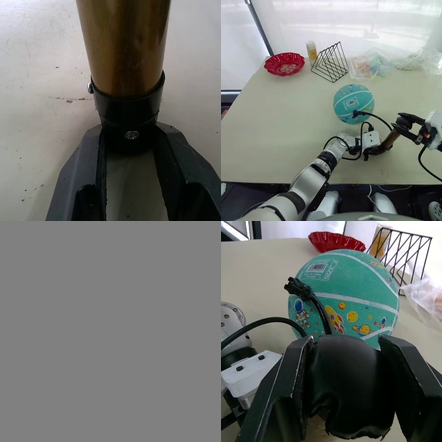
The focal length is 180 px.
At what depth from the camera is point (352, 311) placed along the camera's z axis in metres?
0.214

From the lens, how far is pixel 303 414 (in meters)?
0.067

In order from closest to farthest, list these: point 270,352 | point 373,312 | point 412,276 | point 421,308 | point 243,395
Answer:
point 243,395 → point 270,352 → point 373,312 → point 421,308 → point 412,276

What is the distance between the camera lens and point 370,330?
0.228m

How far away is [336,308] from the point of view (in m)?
0.213

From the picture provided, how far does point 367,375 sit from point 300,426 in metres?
0.031

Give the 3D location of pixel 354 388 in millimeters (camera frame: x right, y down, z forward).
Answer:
(9, 21, 67)

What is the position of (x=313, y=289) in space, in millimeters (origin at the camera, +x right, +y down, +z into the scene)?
(-21, -51, 221)

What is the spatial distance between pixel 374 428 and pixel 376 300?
0.576 ft

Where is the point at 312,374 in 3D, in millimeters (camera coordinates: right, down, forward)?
(-8, 17, 72)

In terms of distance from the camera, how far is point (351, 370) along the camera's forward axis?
71 millimetres

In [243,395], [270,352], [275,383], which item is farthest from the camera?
[270,352]

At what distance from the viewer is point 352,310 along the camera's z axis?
0.703ft

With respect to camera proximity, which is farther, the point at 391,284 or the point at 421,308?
the point at 421,308

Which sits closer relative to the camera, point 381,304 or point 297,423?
point 297,423

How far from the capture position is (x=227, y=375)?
0.154 meters

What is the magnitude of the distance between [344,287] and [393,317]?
83mm

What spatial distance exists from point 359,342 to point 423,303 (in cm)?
47.7

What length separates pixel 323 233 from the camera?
824mm

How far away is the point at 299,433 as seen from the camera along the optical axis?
2.58 inches

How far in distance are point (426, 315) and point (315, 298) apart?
383mm

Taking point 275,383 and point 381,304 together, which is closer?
point 275,383
